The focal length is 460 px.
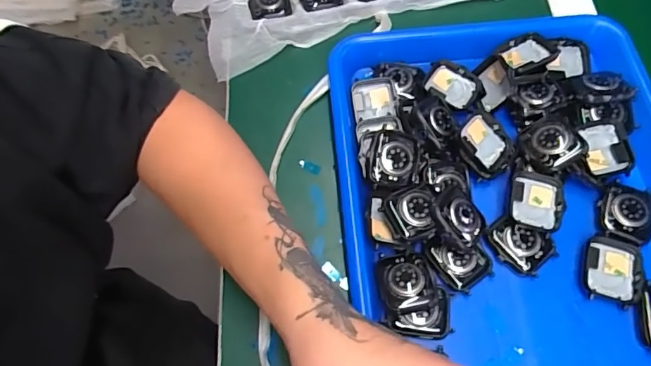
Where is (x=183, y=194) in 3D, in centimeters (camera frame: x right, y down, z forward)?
(-9.8, 0.8, 31.3)

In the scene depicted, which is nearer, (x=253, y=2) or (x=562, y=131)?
(x=562, y=131)

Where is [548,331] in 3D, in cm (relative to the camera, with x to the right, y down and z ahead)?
(15.3, 10.2, 31.3)

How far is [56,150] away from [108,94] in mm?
53

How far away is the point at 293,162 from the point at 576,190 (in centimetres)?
22.1

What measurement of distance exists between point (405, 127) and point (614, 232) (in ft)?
0.551

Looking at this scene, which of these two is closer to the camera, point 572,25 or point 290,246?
point 290,246

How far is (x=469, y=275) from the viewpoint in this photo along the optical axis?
319mm

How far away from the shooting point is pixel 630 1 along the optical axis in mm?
1813

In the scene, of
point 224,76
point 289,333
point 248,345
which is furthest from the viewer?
point 224,76

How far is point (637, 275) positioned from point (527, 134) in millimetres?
124

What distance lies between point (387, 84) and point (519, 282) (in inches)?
7.25

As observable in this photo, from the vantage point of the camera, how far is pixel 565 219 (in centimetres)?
33.9

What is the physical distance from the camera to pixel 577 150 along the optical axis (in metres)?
0.329

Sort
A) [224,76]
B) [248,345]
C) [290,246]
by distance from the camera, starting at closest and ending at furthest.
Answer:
1. [290,246]
2. [248,345]
3. [224,76]

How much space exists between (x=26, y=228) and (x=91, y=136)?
70 mm

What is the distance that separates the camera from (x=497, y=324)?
0.315 meters

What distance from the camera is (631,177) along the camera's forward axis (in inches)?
13.70

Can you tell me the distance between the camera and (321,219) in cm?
35.9

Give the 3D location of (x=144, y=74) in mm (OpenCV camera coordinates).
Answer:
(-130, -78, 327)

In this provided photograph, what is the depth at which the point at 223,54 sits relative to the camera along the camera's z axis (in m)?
0.413

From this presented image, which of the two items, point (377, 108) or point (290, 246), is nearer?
point (290, 246)

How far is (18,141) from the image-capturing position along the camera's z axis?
0.273m
